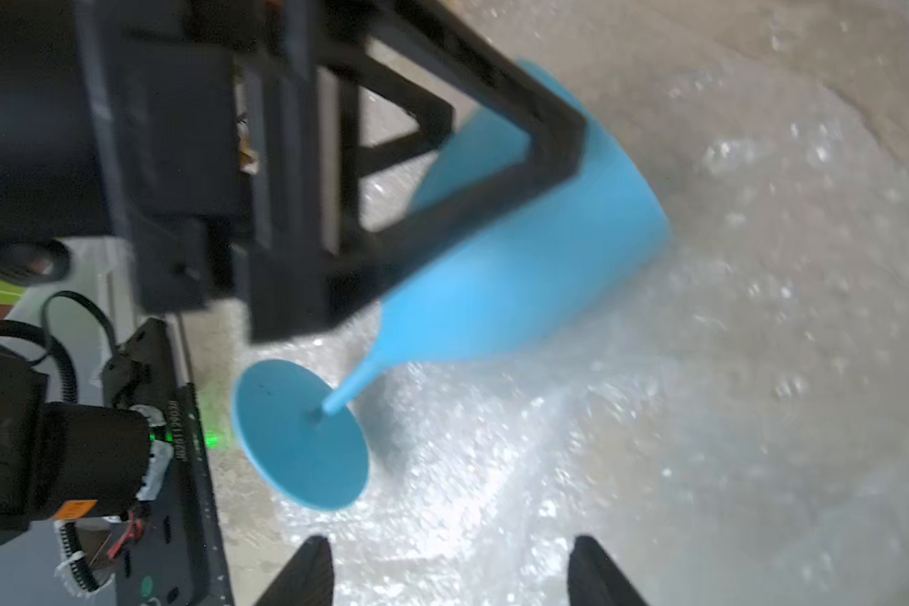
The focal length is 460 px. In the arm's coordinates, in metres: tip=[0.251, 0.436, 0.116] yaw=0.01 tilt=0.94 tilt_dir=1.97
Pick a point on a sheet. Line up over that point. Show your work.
Sheet: pixel (451, 541)
Spot straight below the gripper: (574, 533)
Error right in the picture ~ -0.055 m
Error up in the picture ~ -0.005 m
Picture right, in the arm's axes = (cos(yaw), sin(yaw)) = (cos(0.01), sin(0.01)) = (1.000, 0.010)
Picture up, in the arm's axes = (-sin(yaw), cos(yaw)) = (-0.010, 1.000)
Move = error right * picture right + error up * picture up = -0.055 * (1.000, 0.010) + (-0.005) * (-0.010, 1.000) = (-0.055, -0.006) m
Goal = tip + move = (0.251, 0.436) + (-0.055, -0.006) = (0.196, 0.430) m
Distance to move = sqrt((-0.055)**2 + (-0.006)**2) = 0.055 m
Lined up to begin with (within 0.02 m)? 0.055 >= 0.02, so no
